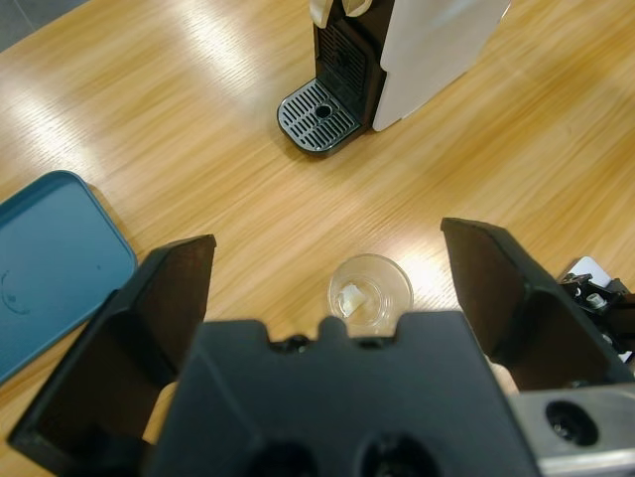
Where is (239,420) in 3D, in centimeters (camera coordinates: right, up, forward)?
(-1.3, -2.5, 4.5)

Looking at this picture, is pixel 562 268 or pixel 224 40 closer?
pixel 562 268

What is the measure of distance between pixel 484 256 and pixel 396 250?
0.832 ft

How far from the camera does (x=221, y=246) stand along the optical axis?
333 millimetres

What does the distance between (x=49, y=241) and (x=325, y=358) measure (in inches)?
16.02

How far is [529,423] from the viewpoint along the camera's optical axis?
1.85 inches

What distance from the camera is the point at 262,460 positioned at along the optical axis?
0.04 metres

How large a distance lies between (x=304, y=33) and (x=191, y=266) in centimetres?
43.1

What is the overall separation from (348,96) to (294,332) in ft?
0.88

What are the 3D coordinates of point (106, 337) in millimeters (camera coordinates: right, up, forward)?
(-52, -19, 70)

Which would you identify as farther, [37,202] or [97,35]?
[97,35]

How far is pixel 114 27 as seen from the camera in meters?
0.39

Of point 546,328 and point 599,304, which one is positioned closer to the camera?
point 546,328

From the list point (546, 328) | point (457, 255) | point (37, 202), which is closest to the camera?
point (546, 328)

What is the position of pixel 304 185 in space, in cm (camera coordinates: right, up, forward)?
(-2.4, 8.7, 35.4)

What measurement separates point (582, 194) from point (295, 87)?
0.39m

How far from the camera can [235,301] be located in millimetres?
321

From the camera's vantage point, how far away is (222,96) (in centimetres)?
37.3

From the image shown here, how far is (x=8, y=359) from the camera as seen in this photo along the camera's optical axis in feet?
0.96

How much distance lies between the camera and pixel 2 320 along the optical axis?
0.30m

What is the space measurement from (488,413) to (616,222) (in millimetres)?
472

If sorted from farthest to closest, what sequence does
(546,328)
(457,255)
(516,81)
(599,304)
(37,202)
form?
(516,81)
(37,202)
(599,304)
(457,255)
(546,328)

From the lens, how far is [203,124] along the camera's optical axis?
364 millimetres
